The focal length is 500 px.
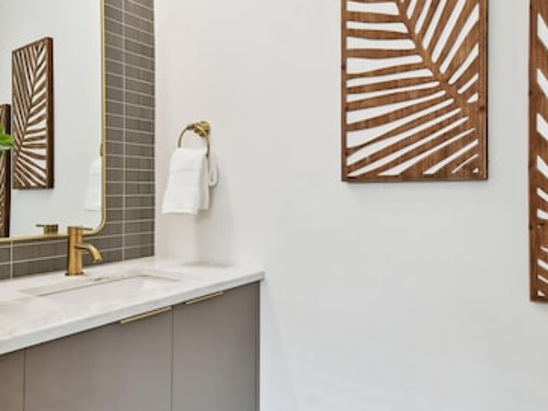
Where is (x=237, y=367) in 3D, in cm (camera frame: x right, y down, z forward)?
(-12, 53, 169)

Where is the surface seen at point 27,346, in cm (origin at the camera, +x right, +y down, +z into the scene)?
(-51, 29, 108)

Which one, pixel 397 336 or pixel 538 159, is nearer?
pixel 538 159

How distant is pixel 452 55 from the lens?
4.31 ft

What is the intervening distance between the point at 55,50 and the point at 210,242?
87 centimetres

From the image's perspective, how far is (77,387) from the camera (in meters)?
1.19

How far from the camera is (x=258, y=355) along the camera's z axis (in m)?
1.78

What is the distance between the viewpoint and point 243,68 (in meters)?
1.75

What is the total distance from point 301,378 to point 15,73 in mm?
1351

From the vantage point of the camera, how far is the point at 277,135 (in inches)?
66.6

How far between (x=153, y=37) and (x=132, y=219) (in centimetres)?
76

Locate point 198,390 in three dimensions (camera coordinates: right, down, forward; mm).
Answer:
(-223, 543, 1536)

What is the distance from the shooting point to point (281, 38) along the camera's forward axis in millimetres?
1656

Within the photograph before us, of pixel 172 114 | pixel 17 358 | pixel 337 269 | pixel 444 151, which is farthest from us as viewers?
pixel 172 114

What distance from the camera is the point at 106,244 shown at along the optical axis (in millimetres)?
1900

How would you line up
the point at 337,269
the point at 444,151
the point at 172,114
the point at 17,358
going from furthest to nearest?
the point at 172,114 → the point at 337,269 → the point at 444,151 → the point at 17,358

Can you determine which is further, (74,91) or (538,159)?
(74,91)

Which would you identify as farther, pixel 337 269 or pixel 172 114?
pixel 172 114

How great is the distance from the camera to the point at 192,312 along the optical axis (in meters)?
1.48

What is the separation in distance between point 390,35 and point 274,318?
1.00 m

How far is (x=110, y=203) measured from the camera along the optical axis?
191cm

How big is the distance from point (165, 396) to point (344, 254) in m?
0.65

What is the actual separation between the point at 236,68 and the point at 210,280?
0.76 meters
